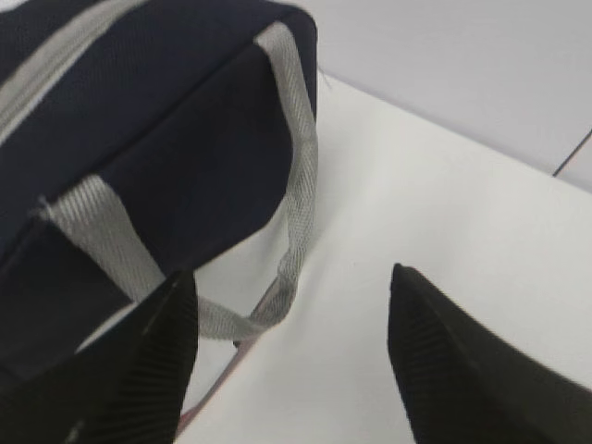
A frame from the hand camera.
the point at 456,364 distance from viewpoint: 78 millimeters
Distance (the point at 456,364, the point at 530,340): 320 millimeters
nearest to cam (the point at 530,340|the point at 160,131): the point at 160,131
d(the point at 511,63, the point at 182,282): 454 millimeters
